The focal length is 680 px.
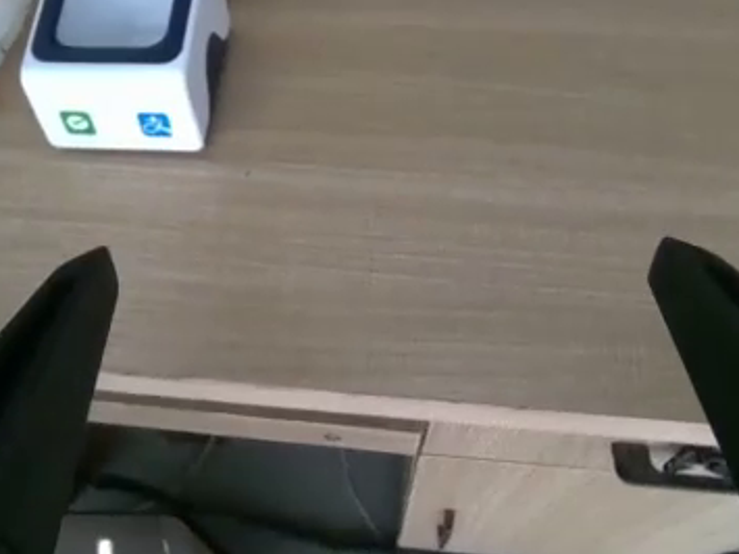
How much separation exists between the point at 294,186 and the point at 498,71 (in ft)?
0.496

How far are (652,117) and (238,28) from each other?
0.866 feet

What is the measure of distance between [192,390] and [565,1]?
13.73 inches

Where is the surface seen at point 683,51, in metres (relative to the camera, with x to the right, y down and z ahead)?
(0.197, -0.142, 0.444)

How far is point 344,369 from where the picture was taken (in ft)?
1.091

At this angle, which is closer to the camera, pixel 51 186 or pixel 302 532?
pixel 51 186

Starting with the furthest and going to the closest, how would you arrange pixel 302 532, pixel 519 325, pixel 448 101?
pixel 302 532 → pixel 448 101 → pixel 519 325

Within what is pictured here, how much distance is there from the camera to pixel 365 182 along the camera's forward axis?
38.7 centimetres

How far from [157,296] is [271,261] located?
0.062 metres

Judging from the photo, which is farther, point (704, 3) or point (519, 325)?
point (704, 3)

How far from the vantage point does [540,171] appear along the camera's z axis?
0.393 metres

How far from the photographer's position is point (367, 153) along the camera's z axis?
0.397 meters

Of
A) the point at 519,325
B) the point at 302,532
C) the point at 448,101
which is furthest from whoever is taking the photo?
the point at 302,532

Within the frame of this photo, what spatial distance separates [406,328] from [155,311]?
12.9 centimetres

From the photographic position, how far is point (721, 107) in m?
0.422

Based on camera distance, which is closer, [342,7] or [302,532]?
[342,7]

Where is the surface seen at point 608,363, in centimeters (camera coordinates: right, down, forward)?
(11.7, 4.3, 34.0)

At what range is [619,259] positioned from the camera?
0.368 m

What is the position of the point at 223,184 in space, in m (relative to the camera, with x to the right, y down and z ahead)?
(-0.083, -0.052, 0.384)

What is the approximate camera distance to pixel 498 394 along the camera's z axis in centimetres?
33.0

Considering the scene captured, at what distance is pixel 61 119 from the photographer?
38.1cm

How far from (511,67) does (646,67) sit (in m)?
0.083

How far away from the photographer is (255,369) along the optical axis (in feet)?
1.085
